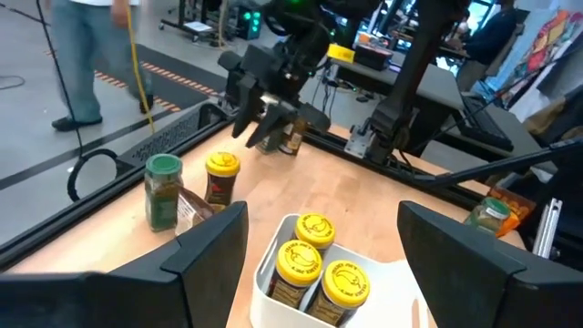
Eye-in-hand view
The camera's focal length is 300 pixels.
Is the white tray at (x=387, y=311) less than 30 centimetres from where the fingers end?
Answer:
No.
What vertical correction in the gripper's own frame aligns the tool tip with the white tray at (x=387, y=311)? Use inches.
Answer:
10.8 inches down.
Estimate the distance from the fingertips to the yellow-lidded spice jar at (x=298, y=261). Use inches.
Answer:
Approx. 8.1 inches.
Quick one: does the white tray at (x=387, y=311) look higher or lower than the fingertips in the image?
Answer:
Lower.
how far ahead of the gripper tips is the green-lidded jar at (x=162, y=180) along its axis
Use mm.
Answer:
Approx. 248 millimetres.
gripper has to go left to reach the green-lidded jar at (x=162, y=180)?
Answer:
Yes.
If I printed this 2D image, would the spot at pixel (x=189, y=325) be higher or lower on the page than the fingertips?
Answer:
Lower.
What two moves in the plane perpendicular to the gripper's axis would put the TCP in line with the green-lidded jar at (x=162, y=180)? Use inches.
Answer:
7.0 inches to the left and 3.5 inches down.
